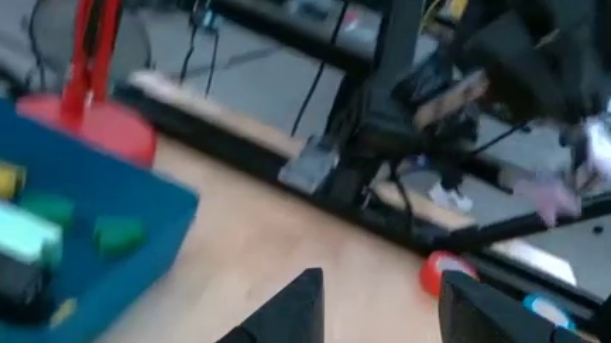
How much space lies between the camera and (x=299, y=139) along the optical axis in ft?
2.36

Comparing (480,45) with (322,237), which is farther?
(322,237)

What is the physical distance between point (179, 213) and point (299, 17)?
22.78 inches

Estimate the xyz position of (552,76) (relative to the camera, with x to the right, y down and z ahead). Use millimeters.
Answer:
(115, -44, 208)

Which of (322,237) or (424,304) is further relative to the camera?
(322,237)

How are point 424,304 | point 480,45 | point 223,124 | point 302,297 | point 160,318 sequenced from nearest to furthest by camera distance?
point 302,297 → point 480,45 → point 160,318 → point 424,304 → point 223,124

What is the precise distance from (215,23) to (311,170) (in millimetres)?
489

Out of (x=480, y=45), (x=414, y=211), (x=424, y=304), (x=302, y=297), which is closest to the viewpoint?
(x=302, y=297)

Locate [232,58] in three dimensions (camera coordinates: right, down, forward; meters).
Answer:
(-0.558, -0.863, 3.639)

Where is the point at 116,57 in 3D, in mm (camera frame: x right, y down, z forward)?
(-923, -555, 2346)

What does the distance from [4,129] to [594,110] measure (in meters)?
0.45

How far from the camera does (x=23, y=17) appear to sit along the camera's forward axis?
10.716ft

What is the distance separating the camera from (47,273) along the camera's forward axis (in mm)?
307

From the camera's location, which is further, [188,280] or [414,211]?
[414,211]

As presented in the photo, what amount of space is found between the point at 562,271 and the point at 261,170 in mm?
449

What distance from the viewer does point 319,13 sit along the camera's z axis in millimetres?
924

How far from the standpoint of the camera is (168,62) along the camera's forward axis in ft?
10.90

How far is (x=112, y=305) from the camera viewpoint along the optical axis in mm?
307

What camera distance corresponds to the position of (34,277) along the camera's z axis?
29.4cm

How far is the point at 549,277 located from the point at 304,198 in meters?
0.33

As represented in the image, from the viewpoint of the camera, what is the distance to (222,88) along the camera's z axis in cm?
304.6

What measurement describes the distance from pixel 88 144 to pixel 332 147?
1.117 feet

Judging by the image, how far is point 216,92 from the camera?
9.732ft
